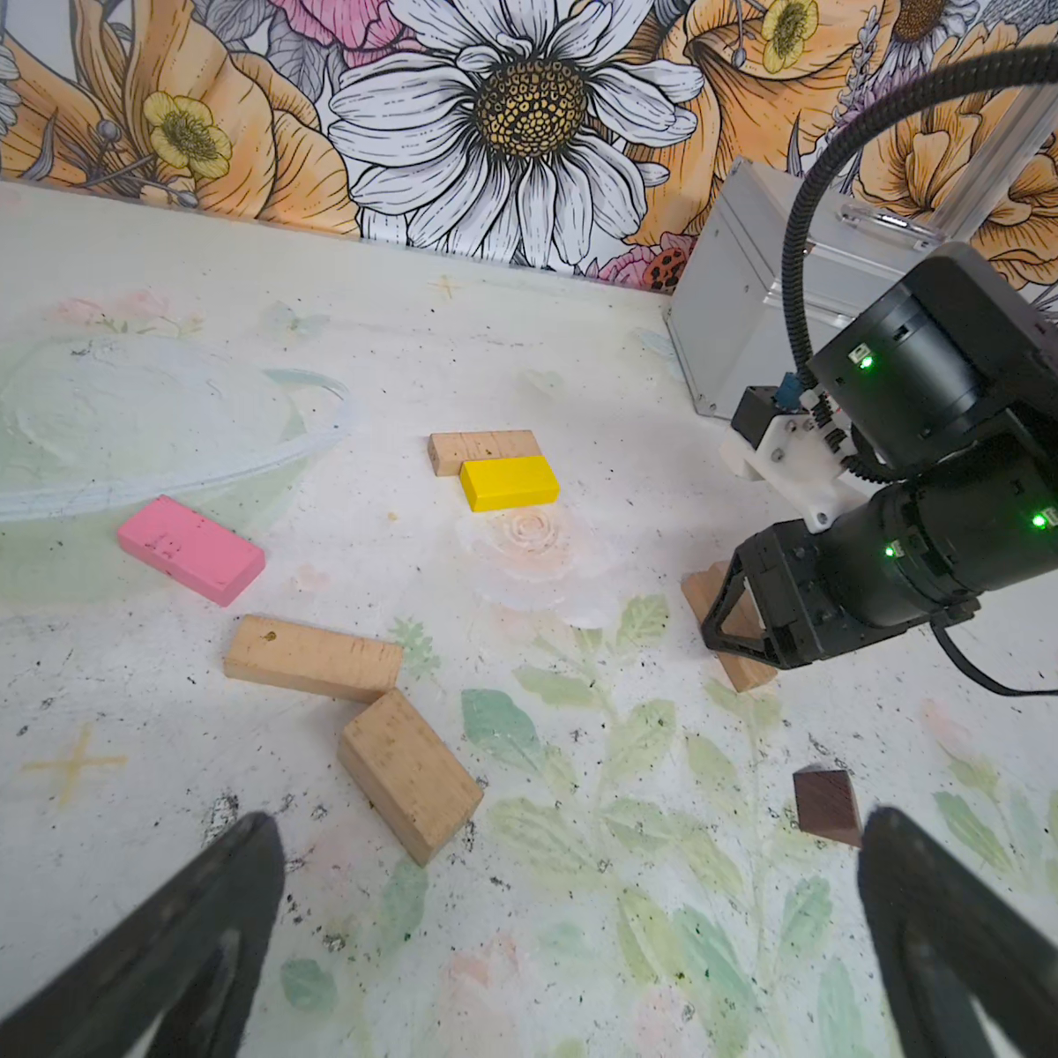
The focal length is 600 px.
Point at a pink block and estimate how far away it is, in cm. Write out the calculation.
Position in the image: (192, 548)
Edges: (135, 516), (250, 583)
Apparent size = √((250 − 135)² + (583 − 516)²) = 133 px
Real size ≈ 6.4 cm
Distance = focal length × real size ÷ apparent size = 600 × 6.4 ÷ 133 = 28.9 cm
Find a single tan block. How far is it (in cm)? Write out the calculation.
Position in the image: (483, 447)
Edges: (429, 455), (541, 450)
Apparent size = √((541 − 429)² + (455 − 450)²) = 112 px
Real size ≈ 7.8 cm
Distance = focal length × real size ÷ apparent size = 600 × 7.8 ÷ 112 = 41.8 cm
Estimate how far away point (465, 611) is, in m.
0.339
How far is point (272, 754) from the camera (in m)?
0.262
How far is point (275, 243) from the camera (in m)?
0.502
